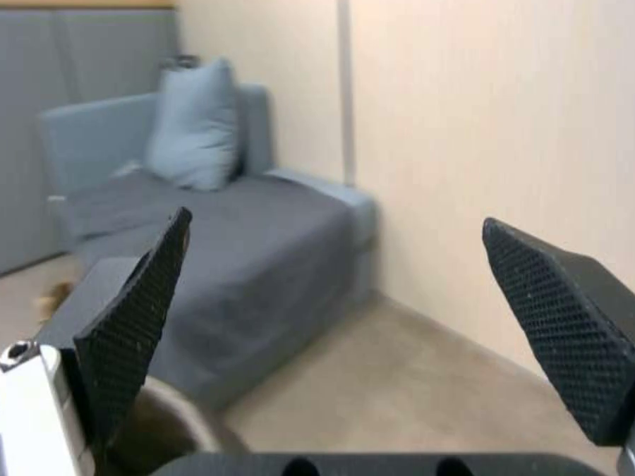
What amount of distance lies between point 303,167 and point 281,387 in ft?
2.251

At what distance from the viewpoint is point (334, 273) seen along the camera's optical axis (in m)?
1.004

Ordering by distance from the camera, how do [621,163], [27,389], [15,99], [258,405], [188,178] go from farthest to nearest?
[15,99], [188,178], [258,405], [621,163], [27,389]

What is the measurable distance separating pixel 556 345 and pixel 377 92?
102.1 centimetres

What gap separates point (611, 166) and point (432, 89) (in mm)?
405

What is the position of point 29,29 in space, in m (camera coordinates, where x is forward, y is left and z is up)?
(1.558, 1.330, 0.721)

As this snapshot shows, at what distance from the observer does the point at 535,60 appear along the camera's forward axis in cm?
73.6

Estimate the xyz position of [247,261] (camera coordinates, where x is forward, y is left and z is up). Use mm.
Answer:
(823, 167, -42)

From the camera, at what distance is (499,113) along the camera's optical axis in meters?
0.812

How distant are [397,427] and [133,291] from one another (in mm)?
817

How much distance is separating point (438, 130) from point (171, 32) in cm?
169.6

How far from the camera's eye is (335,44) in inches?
44.02

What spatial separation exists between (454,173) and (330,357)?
0.515m

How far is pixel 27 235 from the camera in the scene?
5.546 ft

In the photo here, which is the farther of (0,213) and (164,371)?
(0,213)

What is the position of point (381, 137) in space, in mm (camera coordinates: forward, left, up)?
(1072, -196, 231)

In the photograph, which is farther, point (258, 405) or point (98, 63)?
point (98, 63)

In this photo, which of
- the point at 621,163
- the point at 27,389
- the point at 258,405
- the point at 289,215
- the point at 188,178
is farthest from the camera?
the point at 188,178

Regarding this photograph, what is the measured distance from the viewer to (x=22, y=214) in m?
1.664

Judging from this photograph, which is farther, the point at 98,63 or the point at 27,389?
the point at 98,63

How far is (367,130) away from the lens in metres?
1.103

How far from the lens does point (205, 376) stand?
2.473 ft

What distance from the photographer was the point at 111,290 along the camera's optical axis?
8.4cm
